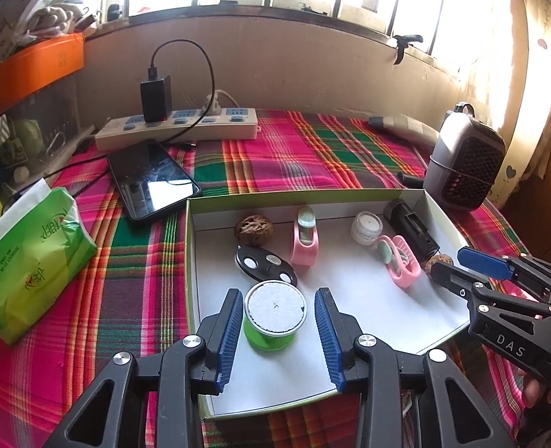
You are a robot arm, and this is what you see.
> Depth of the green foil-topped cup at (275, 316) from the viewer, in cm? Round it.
12 cm
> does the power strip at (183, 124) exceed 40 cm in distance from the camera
no
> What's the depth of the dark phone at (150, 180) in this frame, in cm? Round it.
23 cm
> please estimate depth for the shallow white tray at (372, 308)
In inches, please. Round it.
6 in
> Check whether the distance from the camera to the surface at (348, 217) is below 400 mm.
yes
